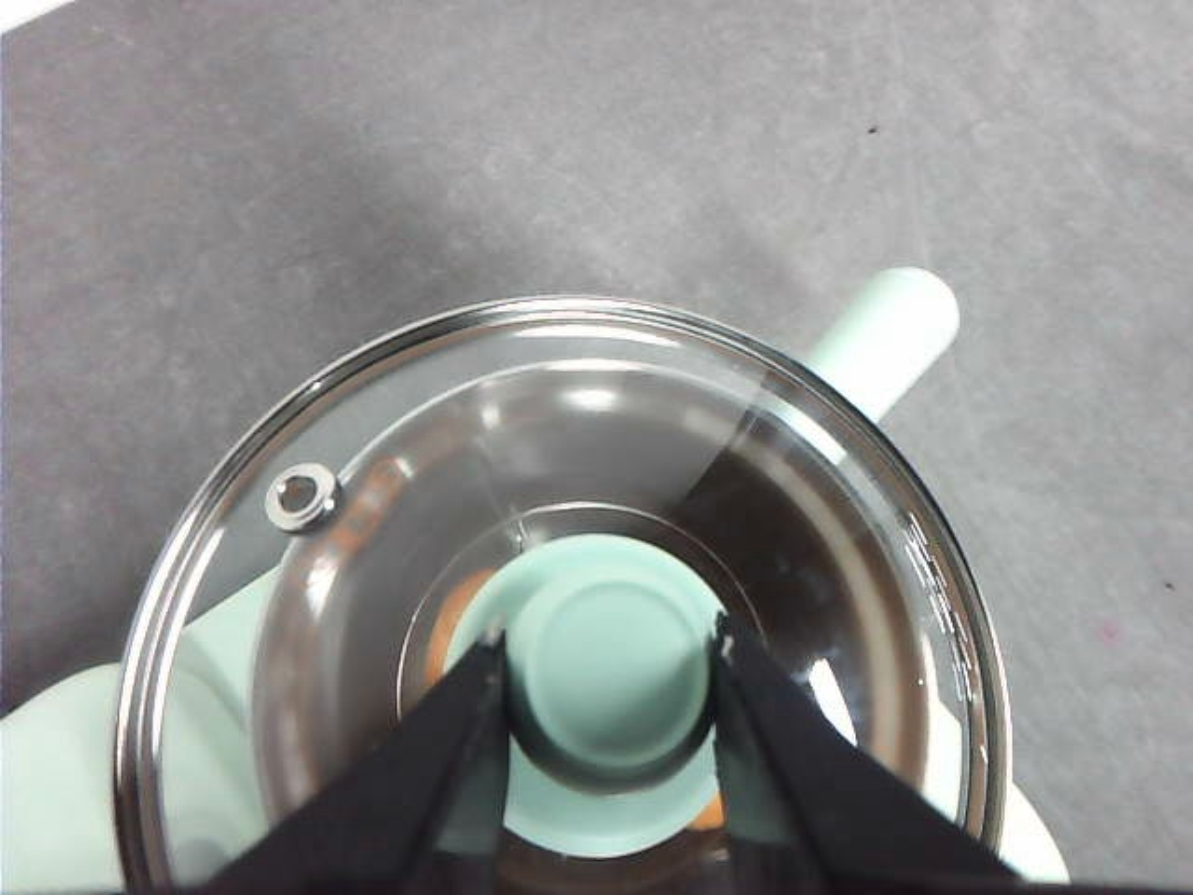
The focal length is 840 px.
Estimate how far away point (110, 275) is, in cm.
37.0
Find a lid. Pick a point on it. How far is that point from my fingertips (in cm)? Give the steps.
Where the fingertips would meet: pixel (617, 651), depth ≈ 12.3 cm
Lid: pixel (494, 439), depth ≈ 17.5 cm
Forward = object depth - fingertip depth = 17.5 - 12.3 = 5.2 cm
Right of the fingertips ≈ -2.5 cm
Down from the fingertips ≈ -3.2 cm
Total distance = sqrt(forward^2 + right^2 + down^2) = sqrt(5.2^2 + (-2.5)^2 + (-3.2)^2) = 6.6 cm
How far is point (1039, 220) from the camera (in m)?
0.418
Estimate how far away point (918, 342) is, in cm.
25.8
